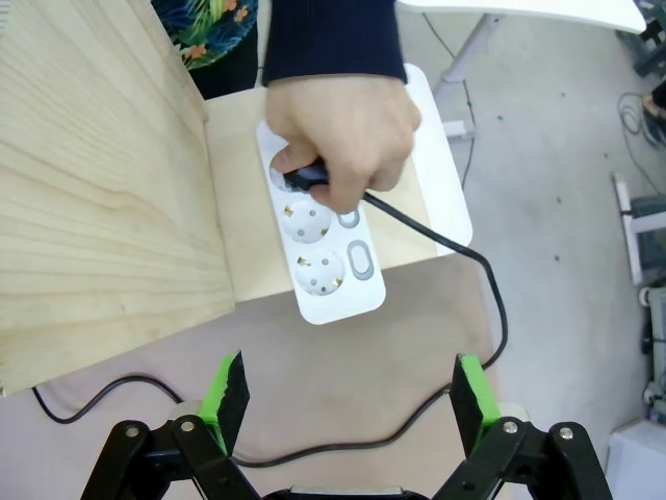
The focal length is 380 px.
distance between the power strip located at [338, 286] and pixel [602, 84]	203.5 cm.
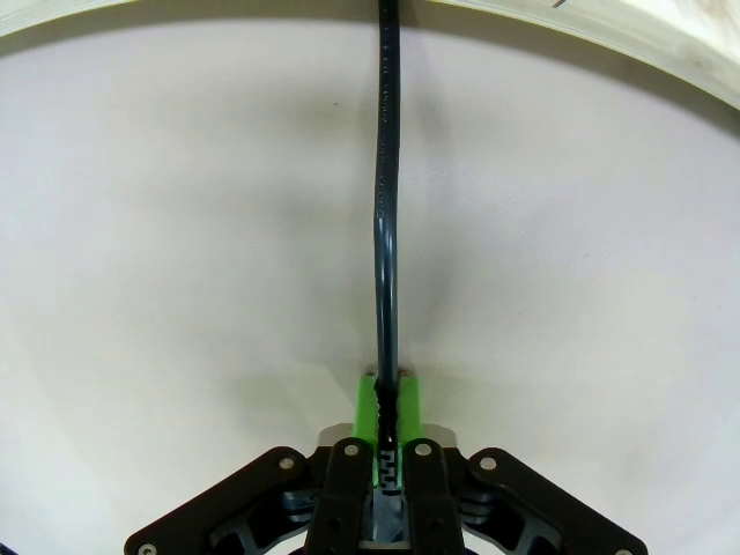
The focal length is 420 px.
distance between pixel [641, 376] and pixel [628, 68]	12.7 cm.
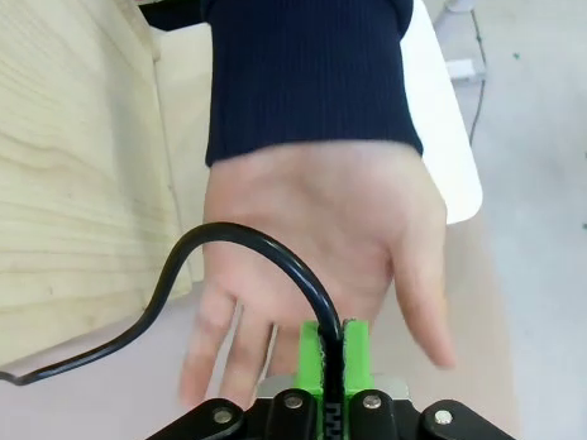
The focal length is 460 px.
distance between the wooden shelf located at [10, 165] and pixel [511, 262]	140.5 cm.
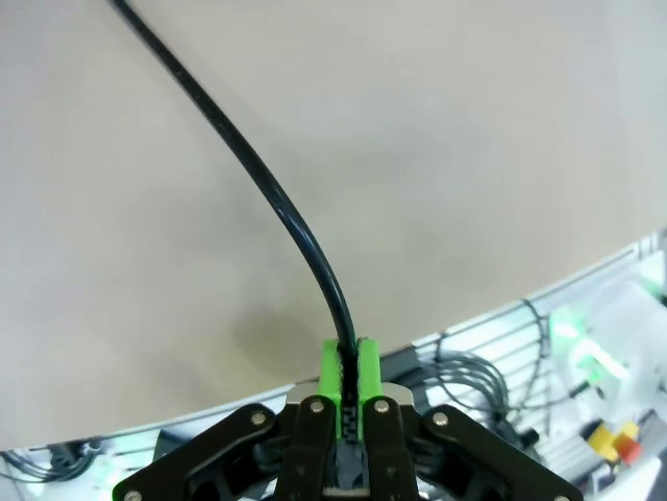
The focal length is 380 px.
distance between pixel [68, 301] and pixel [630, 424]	73.0 cm.
